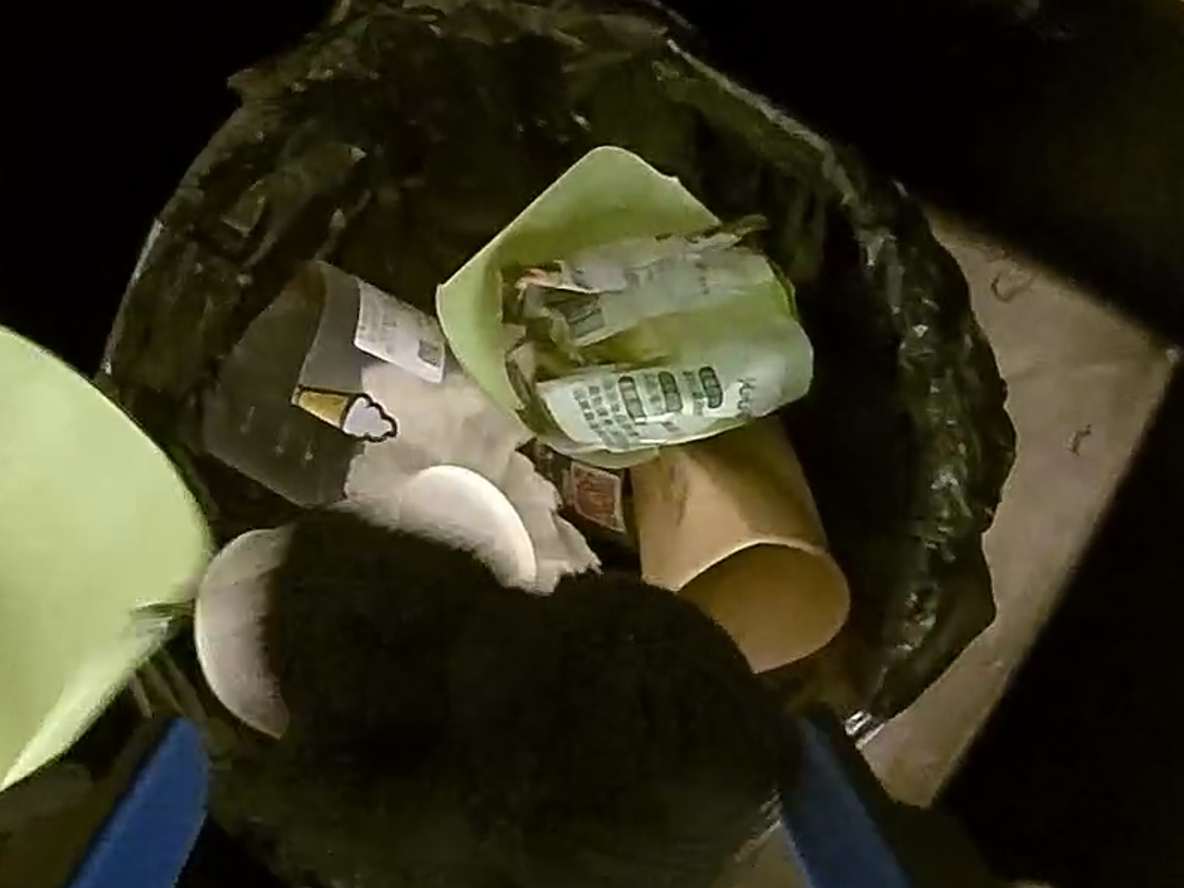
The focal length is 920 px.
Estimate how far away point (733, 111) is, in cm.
19.7
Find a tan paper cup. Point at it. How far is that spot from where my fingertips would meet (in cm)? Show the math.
Where the fingertips would meet: pixel (493, 740), depth: about 12.9 cm
Tan paper cup: pixel (731, 532), depth: about 22.3 cm
Forward = object depth - fingertip depth = 22.3 - 12.9 = 9.4 cm
Right of the fingertips: about 6.0 cm
Down from the fingertips: about -2.5 cm
Straight-line distance = sqrt(forward^2 + right^2 + down^2) = sqrt(9.4^2 + 6.0^2 + (-2.5)^2) = 11.4 cm
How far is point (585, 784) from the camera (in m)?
0.09
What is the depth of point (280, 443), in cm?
29.1
